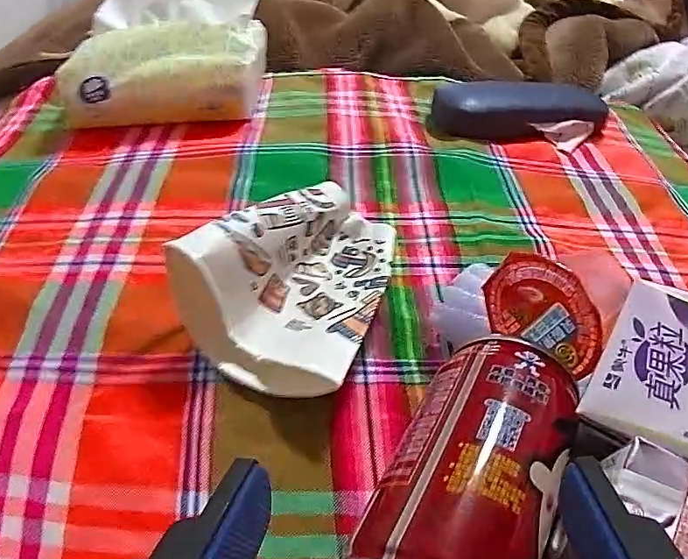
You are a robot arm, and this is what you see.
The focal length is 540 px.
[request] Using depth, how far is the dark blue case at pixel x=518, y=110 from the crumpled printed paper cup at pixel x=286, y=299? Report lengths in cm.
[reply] About 23.7 cm
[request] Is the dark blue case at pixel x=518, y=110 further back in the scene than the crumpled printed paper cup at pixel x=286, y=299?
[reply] Yes
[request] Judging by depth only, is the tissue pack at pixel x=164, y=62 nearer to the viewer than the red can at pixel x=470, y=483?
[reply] No
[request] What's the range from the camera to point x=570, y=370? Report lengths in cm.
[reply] About 15.0 cm
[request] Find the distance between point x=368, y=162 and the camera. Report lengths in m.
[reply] About 0.317 m
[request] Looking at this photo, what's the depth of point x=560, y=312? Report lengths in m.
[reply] About 0.156 m
